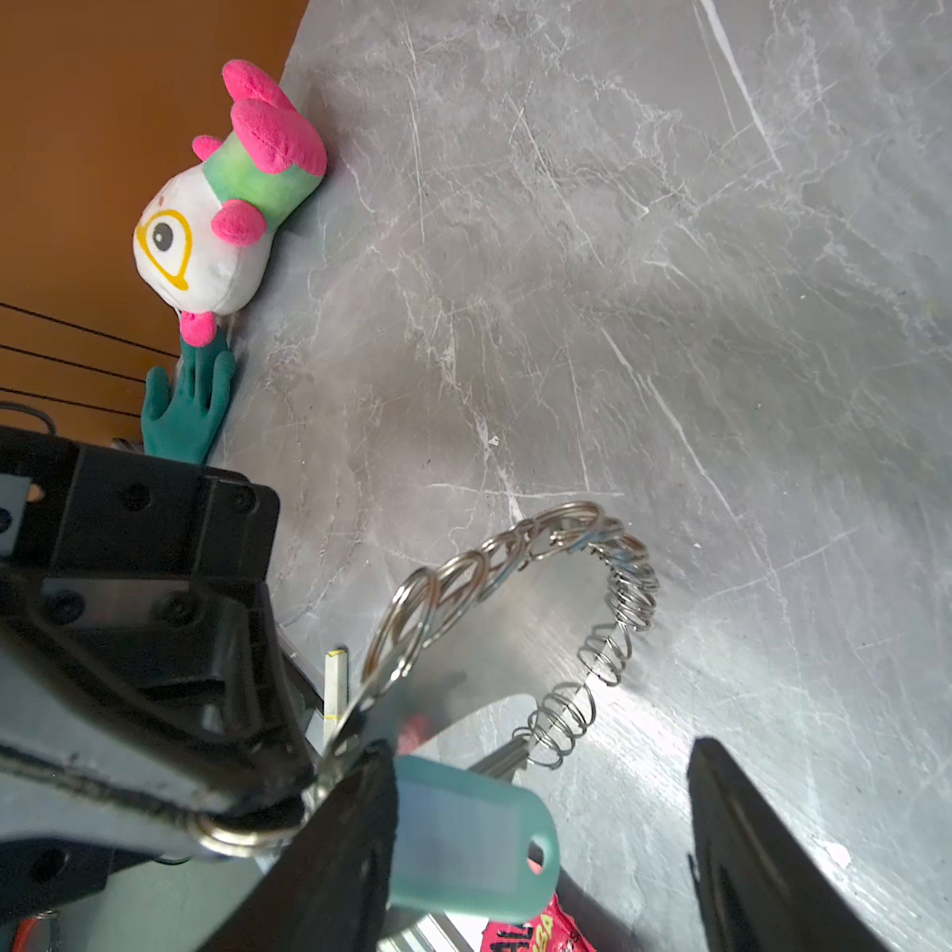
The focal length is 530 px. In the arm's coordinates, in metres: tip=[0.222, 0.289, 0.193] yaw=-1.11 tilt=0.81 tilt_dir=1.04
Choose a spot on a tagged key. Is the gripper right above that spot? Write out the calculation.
Tagged key: pixel (467, 837)
Spot straight below the gripper: (737, 650)
Offset right in the picture ≈ -0.017 m
Offset up in the picture ≈ -0.014 m
Picture right, in the arm's axes = (cos(yaw), sin(yaw)) = (cos(-1.11), sin(-1.11)) = (0.445, -0.896)
Picture up, in the arm's axes = (-sin(yaw), cos(yaw)) = (0.896, 0.445)
Move = offset right × picture right + offset up × picture up = -0.017 × (0.445, -0.896) + (-0.014) × (0.896, 0.445) = (-0.020, 0.009) m
New position = tip + move = (0.222, 0.289) + (-0.020, 0.009) = (0.202, 0.298) m
Distance to move = √((-0.020)² + 0.009²) = 0.022 m
Lined up (within 0.02 m)? 0.022 ≥ 0.02, so no
